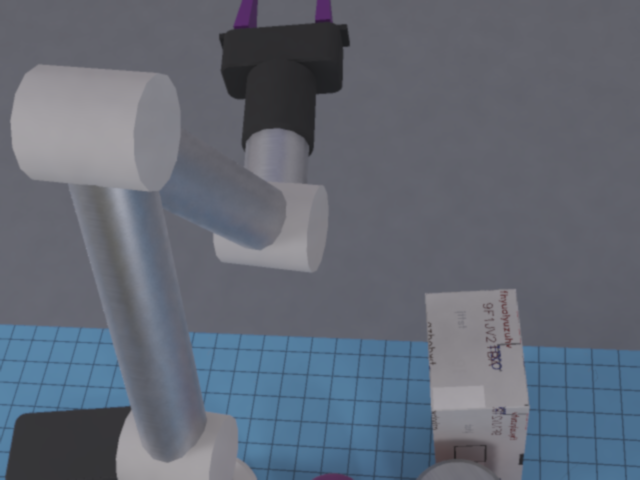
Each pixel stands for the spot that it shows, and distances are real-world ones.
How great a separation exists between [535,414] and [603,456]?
6.5cm

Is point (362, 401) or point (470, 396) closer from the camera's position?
point (470, 396)

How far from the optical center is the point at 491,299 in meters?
0.73

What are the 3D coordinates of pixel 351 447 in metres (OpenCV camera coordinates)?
(0.027, 0.179, 0.841)

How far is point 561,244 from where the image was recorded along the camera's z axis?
1841 millimetres

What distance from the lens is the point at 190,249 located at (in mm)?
1945

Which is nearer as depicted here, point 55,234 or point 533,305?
point 533,305

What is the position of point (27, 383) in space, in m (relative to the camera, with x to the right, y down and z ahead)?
(-0.276, 0.135, 0.919)

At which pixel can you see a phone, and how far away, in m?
[66,444], 0.868 m

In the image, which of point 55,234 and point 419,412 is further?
point 55,234

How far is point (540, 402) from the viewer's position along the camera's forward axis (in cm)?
84.3

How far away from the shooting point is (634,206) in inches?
73.57

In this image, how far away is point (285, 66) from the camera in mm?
763

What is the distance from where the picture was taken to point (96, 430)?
873mm

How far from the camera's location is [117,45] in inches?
91.04

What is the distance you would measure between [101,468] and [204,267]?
107.5 cm

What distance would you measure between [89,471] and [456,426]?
340 mm

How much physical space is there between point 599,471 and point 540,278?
102.5cm
